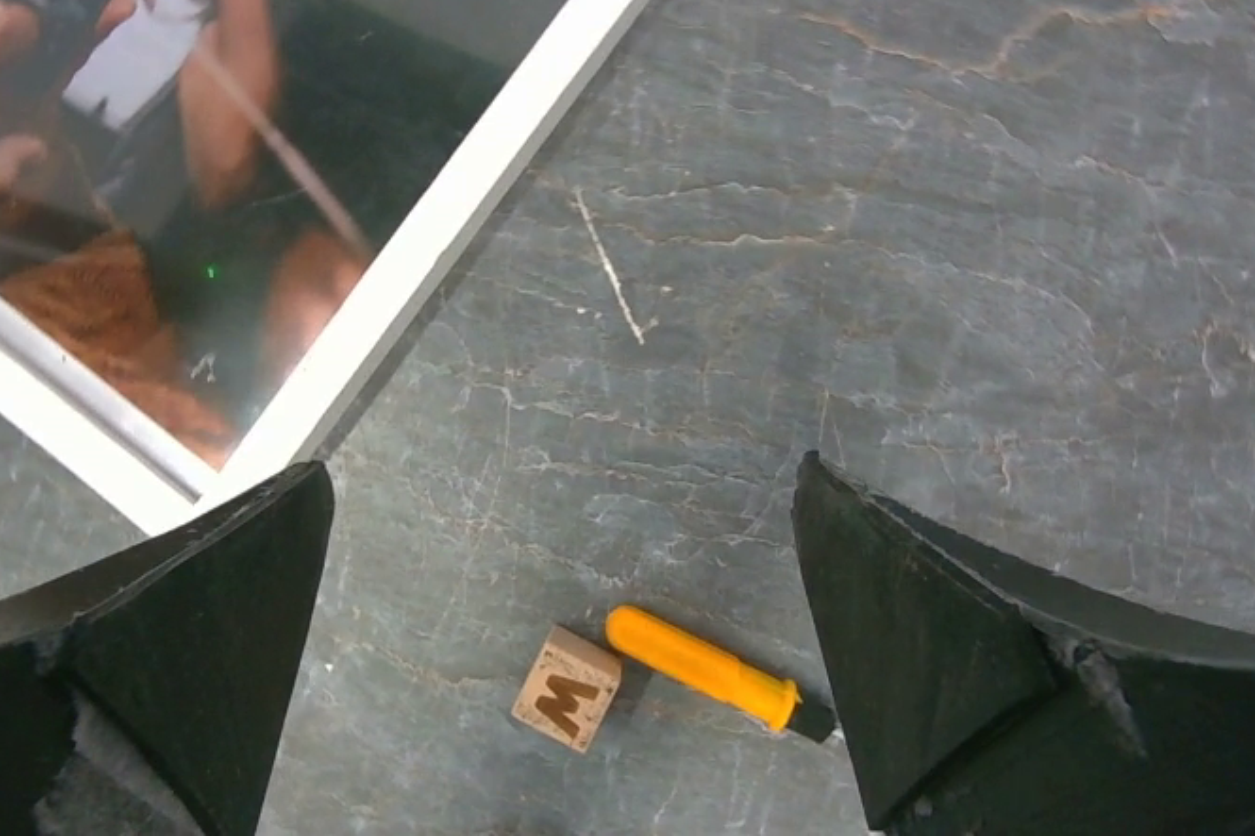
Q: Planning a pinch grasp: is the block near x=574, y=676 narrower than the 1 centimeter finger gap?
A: no
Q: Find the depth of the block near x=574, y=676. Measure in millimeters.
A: About 289 millimeters from the camera.
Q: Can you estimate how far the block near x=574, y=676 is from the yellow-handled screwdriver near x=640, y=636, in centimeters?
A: approx 3.0 centimeters
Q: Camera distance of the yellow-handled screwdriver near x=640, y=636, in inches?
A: Somewhere near 12.0 inches.
